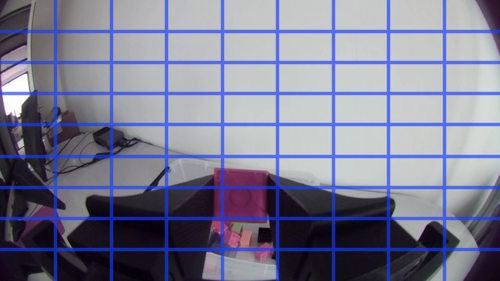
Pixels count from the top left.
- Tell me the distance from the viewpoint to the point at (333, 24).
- The point at (333, 24) sits about 13.0 inches away.
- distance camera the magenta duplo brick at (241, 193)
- 3.8 inches.
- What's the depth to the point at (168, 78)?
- 22.9 inches.
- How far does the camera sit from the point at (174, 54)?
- Depth: 20.9 inches.
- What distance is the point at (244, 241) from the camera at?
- 12.7 inches from the camera.
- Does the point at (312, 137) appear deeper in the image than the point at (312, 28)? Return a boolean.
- True
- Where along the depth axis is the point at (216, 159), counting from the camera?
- Roughly 25.4 inches from the viewpoint.
